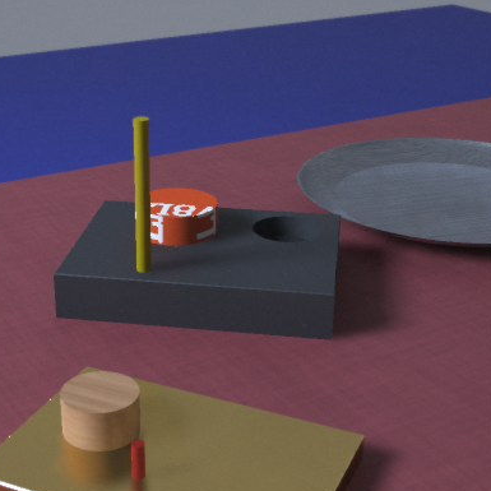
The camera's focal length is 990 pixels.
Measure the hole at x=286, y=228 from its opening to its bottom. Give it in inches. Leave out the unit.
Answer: 0.4
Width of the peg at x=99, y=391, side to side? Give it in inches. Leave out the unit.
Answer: 1.0
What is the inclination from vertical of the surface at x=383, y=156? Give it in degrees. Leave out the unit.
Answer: 67
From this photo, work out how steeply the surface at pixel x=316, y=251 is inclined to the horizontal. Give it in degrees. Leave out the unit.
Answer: 0
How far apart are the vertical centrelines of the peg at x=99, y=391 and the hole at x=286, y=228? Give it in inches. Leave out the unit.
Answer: 6.5
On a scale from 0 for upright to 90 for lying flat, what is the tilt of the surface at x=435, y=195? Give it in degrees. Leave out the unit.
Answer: 90
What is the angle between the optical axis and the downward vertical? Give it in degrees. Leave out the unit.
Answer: 67
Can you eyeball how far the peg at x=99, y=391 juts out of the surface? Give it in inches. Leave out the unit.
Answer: 0.6
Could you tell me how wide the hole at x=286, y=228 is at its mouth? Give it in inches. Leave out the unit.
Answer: 1.2
